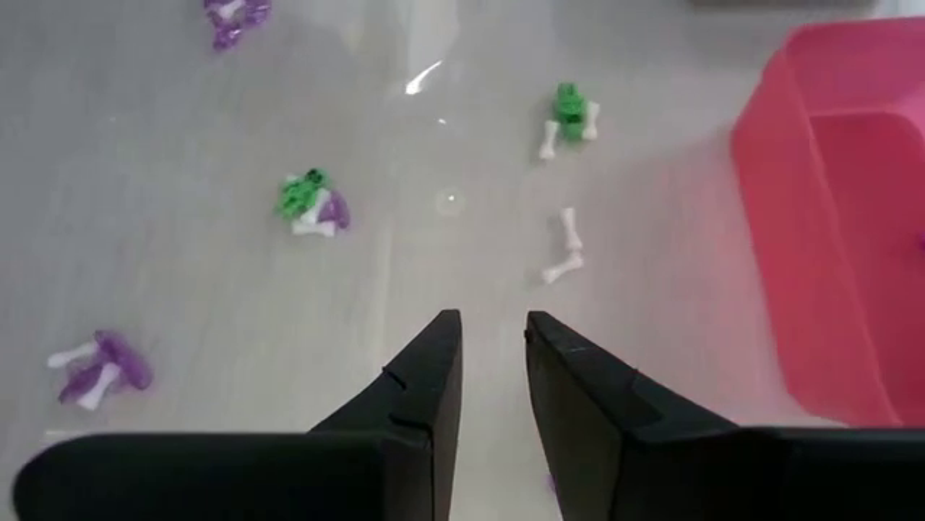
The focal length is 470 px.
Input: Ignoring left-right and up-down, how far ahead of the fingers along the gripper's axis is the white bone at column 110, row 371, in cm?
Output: The white bone at column 110, row 371: 11.4 cm.
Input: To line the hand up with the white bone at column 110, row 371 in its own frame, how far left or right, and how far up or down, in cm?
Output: Move 19.7 cm to the left and 8.7 cm down.
